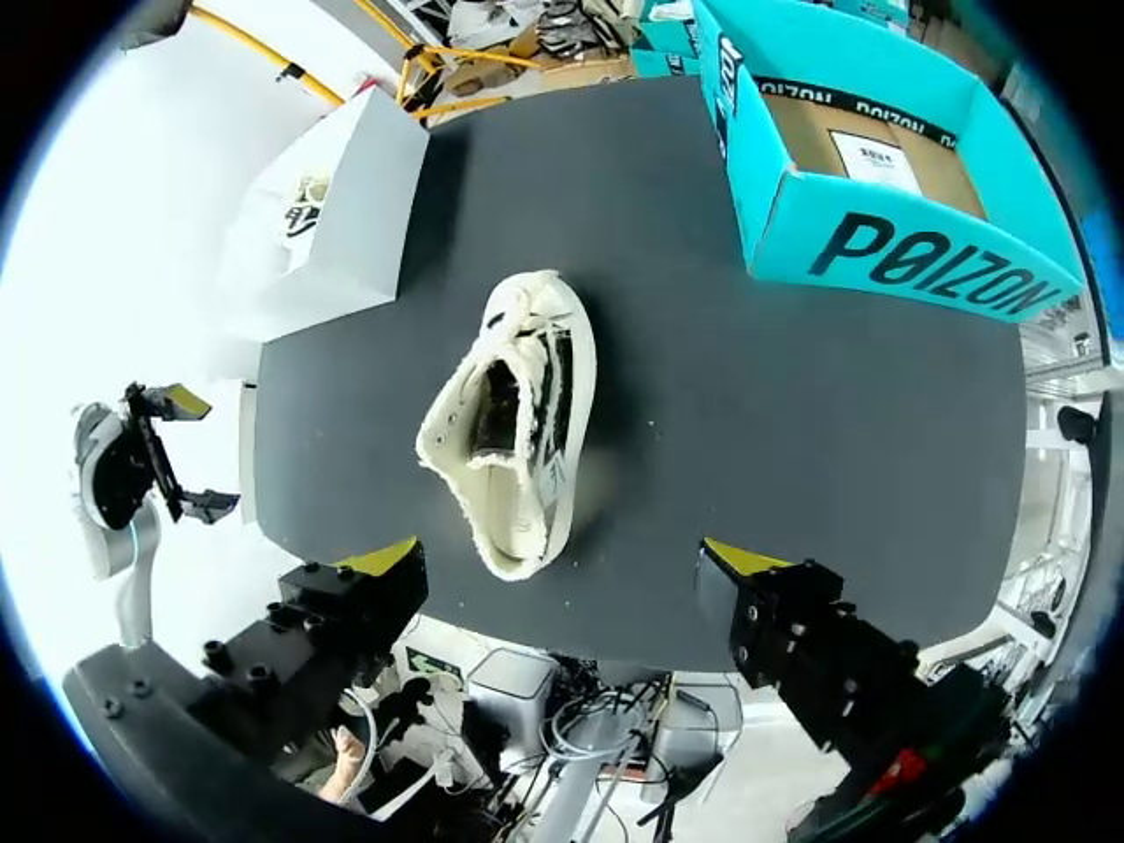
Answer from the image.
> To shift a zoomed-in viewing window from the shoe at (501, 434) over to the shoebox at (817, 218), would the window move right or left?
right
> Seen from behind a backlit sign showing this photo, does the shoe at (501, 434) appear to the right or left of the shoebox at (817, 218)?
right
